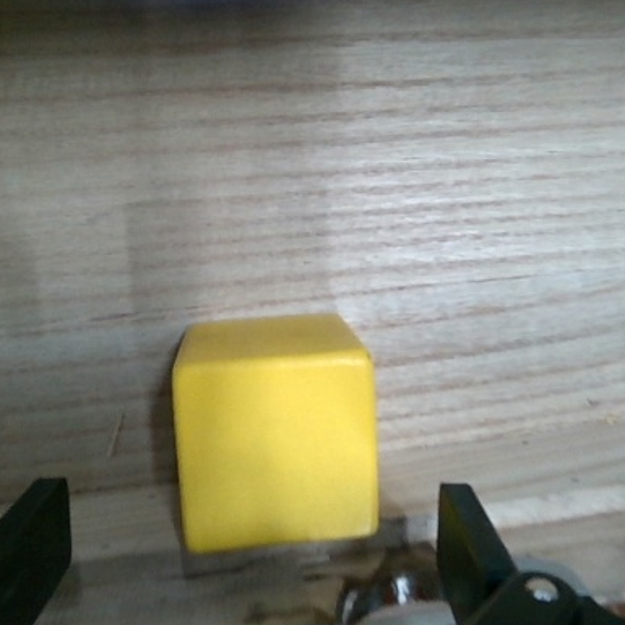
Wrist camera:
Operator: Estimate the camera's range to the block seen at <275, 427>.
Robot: 14.9 cm.
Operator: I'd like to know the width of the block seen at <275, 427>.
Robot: Best guess: 4.8 cm.
